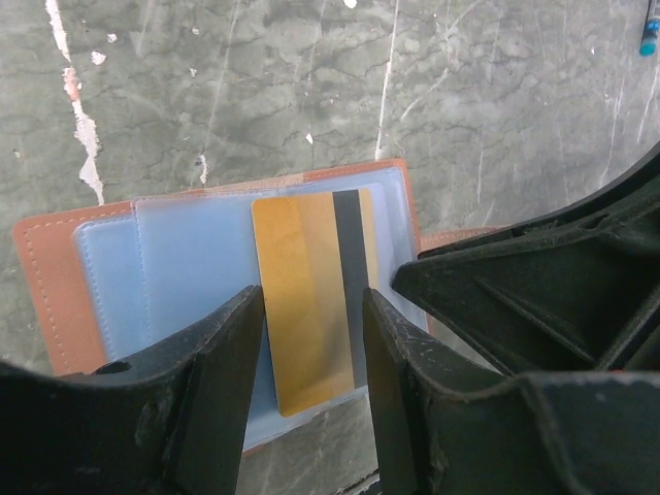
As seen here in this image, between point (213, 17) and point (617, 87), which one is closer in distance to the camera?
point (213, 17)

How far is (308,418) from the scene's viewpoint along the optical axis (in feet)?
0.584

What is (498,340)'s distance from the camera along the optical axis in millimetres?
155

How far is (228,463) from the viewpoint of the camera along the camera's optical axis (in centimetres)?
10.5

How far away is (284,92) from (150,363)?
12.5 cm

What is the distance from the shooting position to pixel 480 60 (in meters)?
0.231

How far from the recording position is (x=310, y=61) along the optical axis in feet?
0.566

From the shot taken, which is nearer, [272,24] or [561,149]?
[272,24]

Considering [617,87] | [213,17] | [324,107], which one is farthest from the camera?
[617,87]

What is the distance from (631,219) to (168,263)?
0.146 m

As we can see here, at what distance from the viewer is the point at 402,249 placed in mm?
194

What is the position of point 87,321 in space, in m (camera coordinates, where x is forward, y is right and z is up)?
(0.131, -0.079, -0.023)

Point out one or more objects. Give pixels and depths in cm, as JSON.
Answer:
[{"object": "yellow credit card", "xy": [304, 278], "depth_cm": 16.1}, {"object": "card holder", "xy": [50, 276], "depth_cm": 12.6}]

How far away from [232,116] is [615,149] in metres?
0.316

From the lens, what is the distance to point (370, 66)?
0.622 ft

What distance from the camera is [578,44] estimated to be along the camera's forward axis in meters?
0.286

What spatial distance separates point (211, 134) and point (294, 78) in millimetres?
45

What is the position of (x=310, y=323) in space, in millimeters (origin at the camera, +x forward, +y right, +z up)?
(164, -7, -30)
